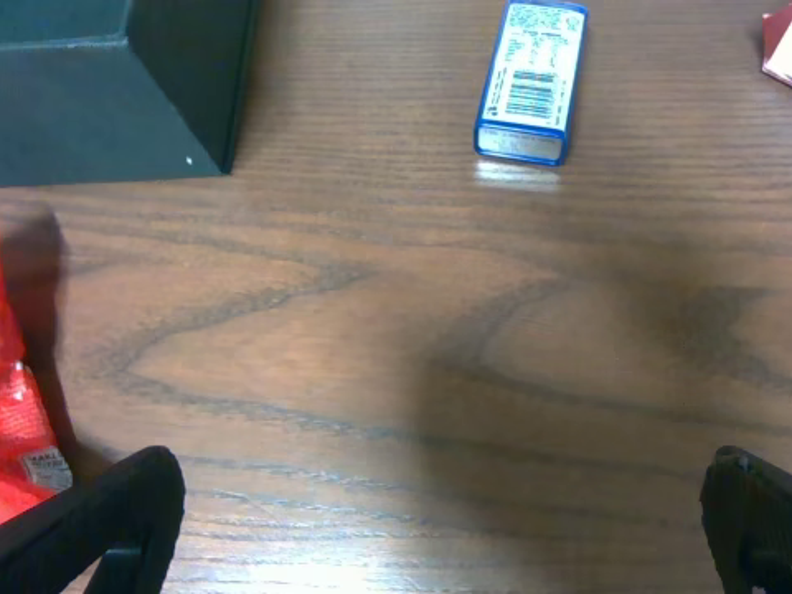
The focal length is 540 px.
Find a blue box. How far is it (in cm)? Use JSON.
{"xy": [532, 83], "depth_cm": 22.8}
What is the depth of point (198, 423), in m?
0.204
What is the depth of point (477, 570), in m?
0.181
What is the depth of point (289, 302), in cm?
22.0
